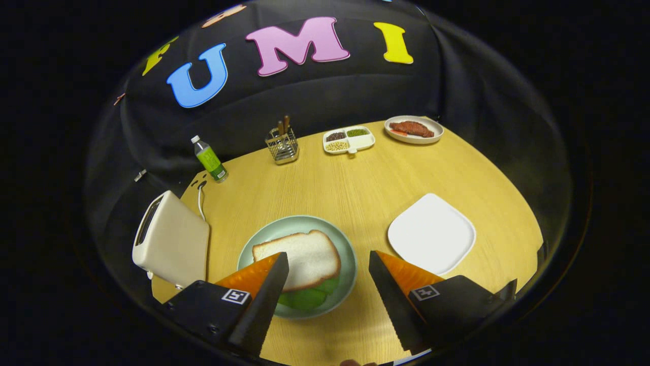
- From the camera's point of view, is the spot at pixel column 450, row 155 or the spot at pixel column 226, row 152 farther away?
- the spot at pixel column 226, row 152
- distance camera the green-labelled bottle @ column 210, row 159
[mm]
- 468 mm
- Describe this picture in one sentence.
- A two-fingered gripper reaches over a table set with a slice of bread on a round plate, other dishes of food, a bottle and a white appliance, with colourful letters on a dark cloth behind.
- Let me know the depth of the pale green round plate @ column 284, row 229. [mm]
- 300 mm
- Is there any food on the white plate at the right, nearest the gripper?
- No, it's empty
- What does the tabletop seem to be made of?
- Light-coloured wood
